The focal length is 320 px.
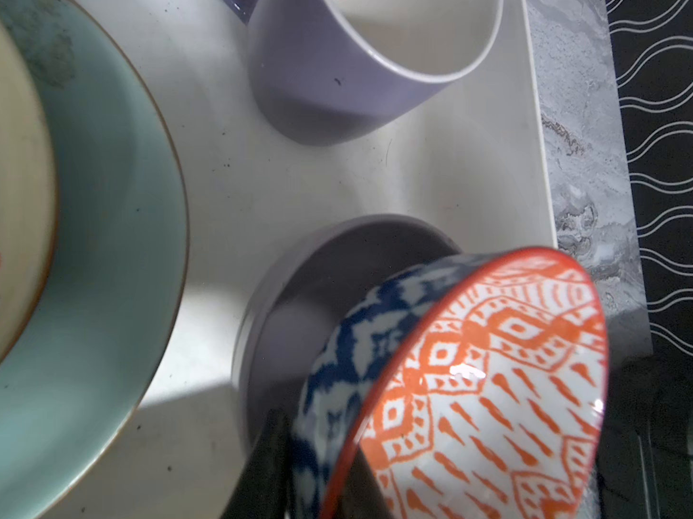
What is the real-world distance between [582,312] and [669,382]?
0.253 m

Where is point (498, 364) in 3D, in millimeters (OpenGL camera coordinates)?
(60, -39, -140)

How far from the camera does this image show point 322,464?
0.066 m

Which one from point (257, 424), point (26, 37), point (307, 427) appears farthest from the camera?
point (257, 424)

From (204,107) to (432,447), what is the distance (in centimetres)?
17.8

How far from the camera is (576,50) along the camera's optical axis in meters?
0.325

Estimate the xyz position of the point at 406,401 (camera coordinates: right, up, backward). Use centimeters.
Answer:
(2.4, -5.5, -14.1)

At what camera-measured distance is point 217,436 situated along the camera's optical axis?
6.19 inches

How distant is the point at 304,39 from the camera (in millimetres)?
107

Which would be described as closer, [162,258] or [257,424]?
[162,258]

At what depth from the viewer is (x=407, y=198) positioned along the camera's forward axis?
0.214 meters

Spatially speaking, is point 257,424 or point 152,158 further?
point 257,424

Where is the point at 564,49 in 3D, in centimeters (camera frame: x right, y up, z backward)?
(19.8, 18.2, -31.5)

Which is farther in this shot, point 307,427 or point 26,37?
point 26,37

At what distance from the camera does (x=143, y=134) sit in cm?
11.1

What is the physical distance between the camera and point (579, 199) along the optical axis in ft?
1.046

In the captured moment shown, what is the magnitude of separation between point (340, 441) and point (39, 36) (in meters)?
0.150

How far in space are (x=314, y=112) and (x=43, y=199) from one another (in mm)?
102

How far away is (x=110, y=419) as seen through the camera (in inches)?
4.24

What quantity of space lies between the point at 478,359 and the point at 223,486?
5.33 inches

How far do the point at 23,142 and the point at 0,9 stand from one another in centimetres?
5.1

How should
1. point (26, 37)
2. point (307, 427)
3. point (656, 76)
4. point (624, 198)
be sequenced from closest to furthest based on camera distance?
point (307, 427)
point (26, 37)
point (624, 198)
point (656, 76)

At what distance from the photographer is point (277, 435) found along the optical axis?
8.0 centimetres
